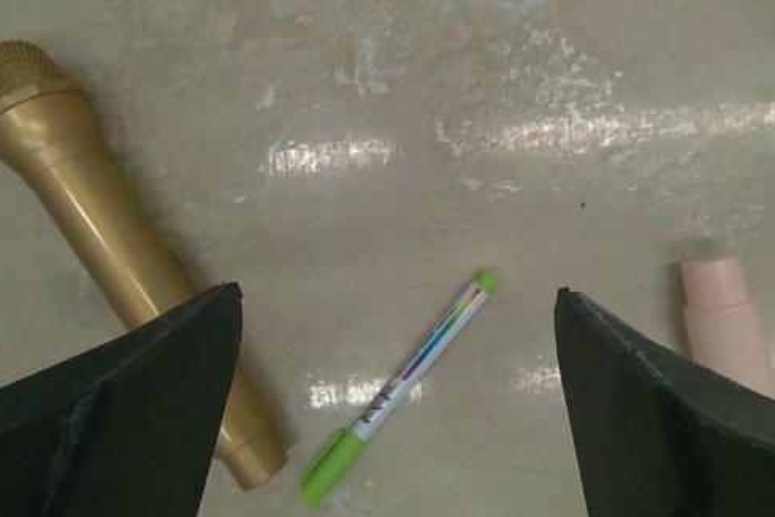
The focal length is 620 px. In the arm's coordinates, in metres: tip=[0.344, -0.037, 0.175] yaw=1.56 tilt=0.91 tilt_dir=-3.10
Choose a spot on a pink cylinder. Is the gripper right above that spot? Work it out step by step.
Pink cylinder: pixel (726, 321)
Spot straight below the gripper: (431, 267)
Error right in the picture ≈ 0.129 m
Error up in the picture ≈ -0.021 m
Picture right, in the arm's axes = (cos(yaw), sin(yaw)) = (cos(1.56), sin(1.56)) = (0.011, 1.000)
Picture up, in the arm's axes = (-sin(yaw), cos(yaw)) = (-1.000, 0.011)
Move = error right * picture right + error up * picture up = 0.129 * (0.011, 1.000) + (-0.021) * (-1.000, 0.011) = (0.022, 0.129) m
Goal = tip + move = (0.344, -0.037) + (0.022, 0.129) = (0.366, 0.092) m
Distance to move = sqrt(0.022^2 + 0.129^2) = 0.131 m
Lined up (within 0.02 m)? 0.131 >= 0.02, so no
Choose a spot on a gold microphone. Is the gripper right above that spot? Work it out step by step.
Gold microphone: pixel (105, 254)
Spot straight below the gripper: (431, 267)
Error right in the picture ≈ -0.145 m
Error up in the picture ≈ 0.006 m
Picture right, in the arm's axes = (cos(yaw), sin(yaw)) = (cos(1.56), sin(1.56)) = (0.011, 1.000)
Picture up, in the arm's axes = (-sin(yaw), cos(yaw)) = (-1.000, 0.011)
Move = error right * picture right + error up * picture up = -0.145 * (0.011, 1.000) + 0.006 * (-1.000, 0.011) = (-0.008, -0.145) m
Goal = tip + move = (0.344, -0.037) + (-0.008, -0.145) = (0.336, -0.182) m
Distance to move = sqrt((-0.008)^2 + (-0.145)^2) = 0.145 m
Lined up (within 0.02 m)? 0.145 >= 0.02, so no
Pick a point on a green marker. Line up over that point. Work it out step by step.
Green marker: pixel (398, 389)
Spot straight below the gripper: (431, 267)
Error right in the picture ≈ -0.015 m
Error up in the picture ≈ -0.058 m
Picture right, in the arm's axes = (cos(yaw), sin(yaw)) = (cos(1.56), sin(1.56)) = (0.011, 1.000)
Picture up, in the arm's axes = (-sin(yaw), cos(yaw)) = (-1.000, 0.011)
Move = error right * picture right + error up * picture up = -0.015 * (0.011, 1.000) + (-0.058) * (-1.000, 0.011) = (0.058, -0.016) m
Goal = tip + move = (0.344, -0.037) + (0.058, -0.016) = (0.402, -0.053) m
Distance to move = sqrt(0.058^2 + (-0.016)^2) = 0.060 m
Lined up before the move (within 0.02 m)? 0.060 >= 0.02, so no
